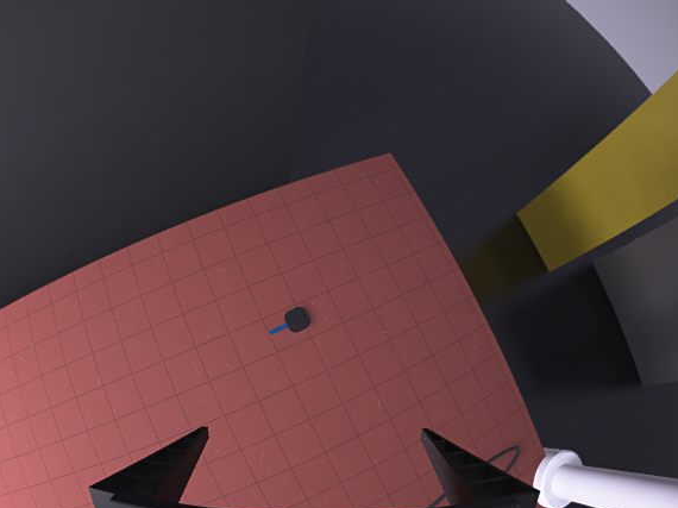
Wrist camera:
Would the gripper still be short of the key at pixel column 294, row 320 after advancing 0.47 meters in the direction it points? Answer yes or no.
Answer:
no
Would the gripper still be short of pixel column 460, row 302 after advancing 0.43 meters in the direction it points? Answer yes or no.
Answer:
no
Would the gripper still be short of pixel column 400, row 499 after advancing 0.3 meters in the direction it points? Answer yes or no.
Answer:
no
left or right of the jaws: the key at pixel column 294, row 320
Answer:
left
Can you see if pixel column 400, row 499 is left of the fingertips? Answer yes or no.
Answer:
no
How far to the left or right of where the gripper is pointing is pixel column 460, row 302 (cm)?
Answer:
right by 19.5 centimeters
